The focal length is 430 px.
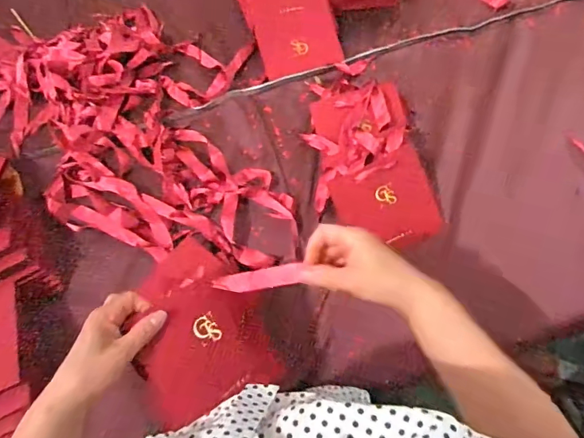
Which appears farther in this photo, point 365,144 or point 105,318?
point 365,144

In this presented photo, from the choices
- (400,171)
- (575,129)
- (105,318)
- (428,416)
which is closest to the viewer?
(428,416)

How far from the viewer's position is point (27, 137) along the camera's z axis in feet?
2.364

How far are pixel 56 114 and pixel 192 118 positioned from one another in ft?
0.786

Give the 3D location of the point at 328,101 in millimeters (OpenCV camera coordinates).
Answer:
(59, -191, 698)

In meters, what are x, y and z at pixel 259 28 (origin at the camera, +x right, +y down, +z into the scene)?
(-0.058, -0.344, 0.769)

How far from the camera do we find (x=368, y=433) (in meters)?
0.274

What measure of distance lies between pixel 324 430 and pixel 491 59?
0.727 metres

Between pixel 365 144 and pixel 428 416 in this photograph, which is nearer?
pixel 428 416

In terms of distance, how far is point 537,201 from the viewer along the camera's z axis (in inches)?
26.37

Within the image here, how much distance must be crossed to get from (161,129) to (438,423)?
1.958ft

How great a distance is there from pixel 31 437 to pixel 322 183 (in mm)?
453

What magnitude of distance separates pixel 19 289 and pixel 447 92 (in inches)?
28.78

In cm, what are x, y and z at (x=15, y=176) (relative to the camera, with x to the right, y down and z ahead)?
(-43.0, -6.7, 65.4)

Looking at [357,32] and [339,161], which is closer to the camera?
[339,161]

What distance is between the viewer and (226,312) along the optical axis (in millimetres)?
545

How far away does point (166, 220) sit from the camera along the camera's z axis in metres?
0.640

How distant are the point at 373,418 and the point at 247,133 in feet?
1.730

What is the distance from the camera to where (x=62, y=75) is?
0.725 m

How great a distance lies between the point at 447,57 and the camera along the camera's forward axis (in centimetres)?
78.6

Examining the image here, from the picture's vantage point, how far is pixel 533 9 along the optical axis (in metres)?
0.822

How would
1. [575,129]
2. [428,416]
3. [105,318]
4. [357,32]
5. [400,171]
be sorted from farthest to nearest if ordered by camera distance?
[357,32] > [575,129] > [400,171] > [105,318] > [428,416]

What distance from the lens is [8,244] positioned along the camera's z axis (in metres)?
0.574
